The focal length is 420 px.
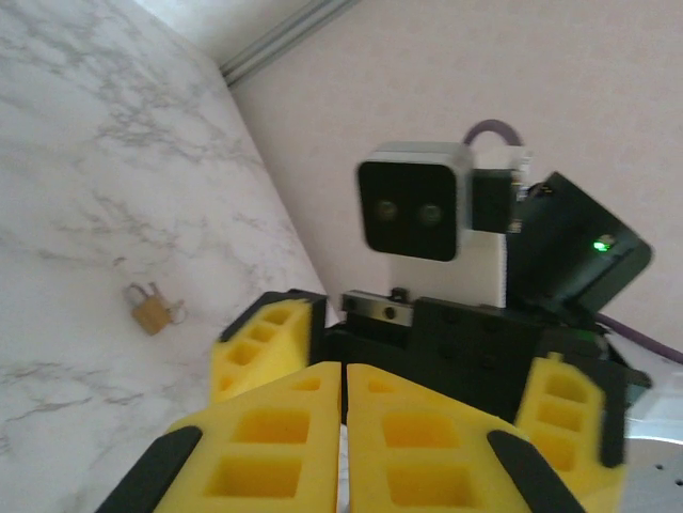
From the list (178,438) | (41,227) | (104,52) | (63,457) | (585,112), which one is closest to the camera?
(178,438)

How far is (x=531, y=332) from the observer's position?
6.02 inches

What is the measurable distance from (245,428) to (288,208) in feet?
2.409

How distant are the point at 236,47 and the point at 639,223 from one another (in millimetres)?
745

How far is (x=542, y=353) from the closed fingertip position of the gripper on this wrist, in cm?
7.8

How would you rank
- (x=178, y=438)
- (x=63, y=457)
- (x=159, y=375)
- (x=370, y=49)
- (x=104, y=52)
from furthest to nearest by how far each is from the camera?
(x=370, y=49) → (x=104, y=52) → (x=159, y=375) → (x=63, y=457) → (x=178, y=438)

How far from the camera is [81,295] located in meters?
0.282

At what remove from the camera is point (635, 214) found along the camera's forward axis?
0.645m

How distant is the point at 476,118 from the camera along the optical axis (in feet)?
2.301

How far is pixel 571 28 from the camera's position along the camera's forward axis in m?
0.658

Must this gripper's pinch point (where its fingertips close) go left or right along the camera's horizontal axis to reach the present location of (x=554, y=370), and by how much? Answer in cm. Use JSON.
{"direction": "right", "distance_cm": 6.6}

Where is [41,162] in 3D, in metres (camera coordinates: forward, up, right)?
(0.303, 0.067, -0.219)

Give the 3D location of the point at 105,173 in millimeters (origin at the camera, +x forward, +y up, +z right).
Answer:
(359, 70, -204)

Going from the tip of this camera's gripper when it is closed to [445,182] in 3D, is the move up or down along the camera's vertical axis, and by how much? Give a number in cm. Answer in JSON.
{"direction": "up", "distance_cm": 5.5}

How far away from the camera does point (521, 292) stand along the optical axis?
0.719 feet

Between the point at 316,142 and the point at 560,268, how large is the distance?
62.2 centimetres

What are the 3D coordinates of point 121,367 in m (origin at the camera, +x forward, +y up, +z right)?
(0.284, -0.077, -0.150)

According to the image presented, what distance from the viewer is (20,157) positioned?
11.42 inches

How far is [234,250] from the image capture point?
503 mm

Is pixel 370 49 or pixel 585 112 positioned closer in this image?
pixel 585 112

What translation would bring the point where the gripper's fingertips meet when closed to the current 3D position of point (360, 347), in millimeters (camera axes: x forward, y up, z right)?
(95, -13, 8)

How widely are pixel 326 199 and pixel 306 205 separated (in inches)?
1.52

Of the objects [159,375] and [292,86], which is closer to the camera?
[159,375]

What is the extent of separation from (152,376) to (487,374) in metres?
0.245

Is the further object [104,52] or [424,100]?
[424,100]

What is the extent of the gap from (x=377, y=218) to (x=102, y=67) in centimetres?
41.3

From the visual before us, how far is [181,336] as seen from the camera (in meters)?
0.352
